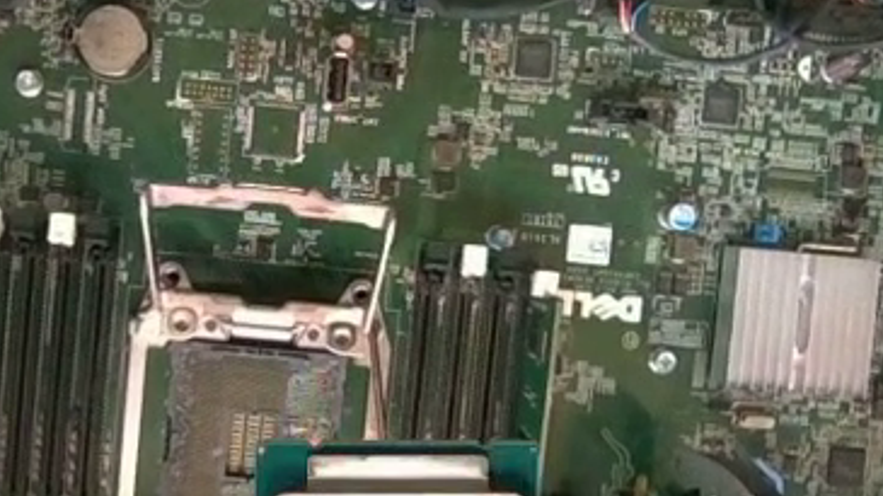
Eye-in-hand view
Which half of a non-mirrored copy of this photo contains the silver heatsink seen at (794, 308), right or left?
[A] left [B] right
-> B
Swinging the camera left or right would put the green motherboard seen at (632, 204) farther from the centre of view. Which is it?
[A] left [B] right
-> A
